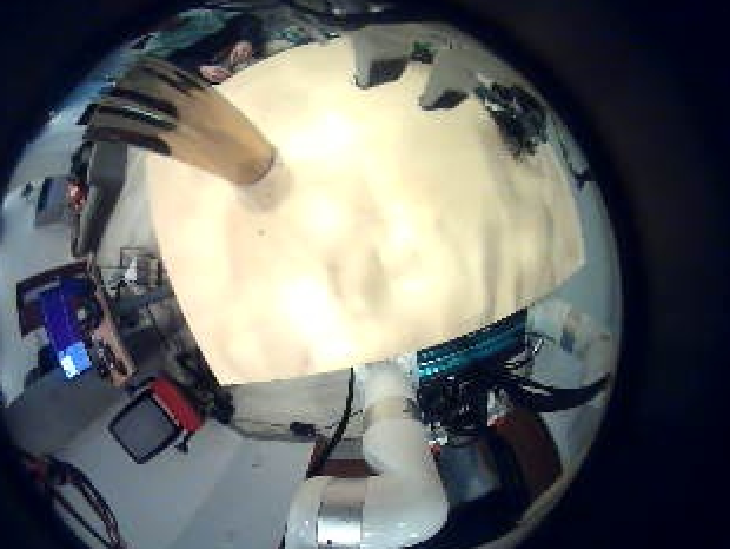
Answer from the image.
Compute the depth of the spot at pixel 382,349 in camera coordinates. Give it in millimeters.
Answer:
311 mm.
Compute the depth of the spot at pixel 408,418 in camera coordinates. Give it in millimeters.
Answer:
200 mm.
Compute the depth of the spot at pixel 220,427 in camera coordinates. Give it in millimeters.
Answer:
965 mm.
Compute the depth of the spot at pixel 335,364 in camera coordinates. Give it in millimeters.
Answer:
308 mm.
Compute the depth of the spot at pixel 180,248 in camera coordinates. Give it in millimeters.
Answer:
250 mm.
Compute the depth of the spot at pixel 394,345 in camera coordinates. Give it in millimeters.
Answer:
311 mm.
